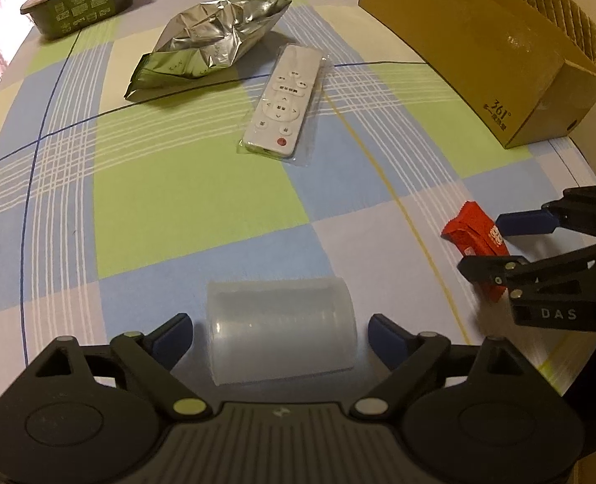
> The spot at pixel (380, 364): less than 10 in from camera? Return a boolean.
true
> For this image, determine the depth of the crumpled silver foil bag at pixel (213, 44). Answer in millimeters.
228 mm
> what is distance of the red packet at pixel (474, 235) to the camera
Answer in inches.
7.7 in
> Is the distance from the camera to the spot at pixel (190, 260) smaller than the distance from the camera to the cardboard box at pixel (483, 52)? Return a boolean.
true
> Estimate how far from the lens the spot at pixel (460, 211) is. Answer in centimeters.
21.2 cm
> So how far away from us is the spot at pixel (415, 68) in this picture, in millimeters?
318 mm
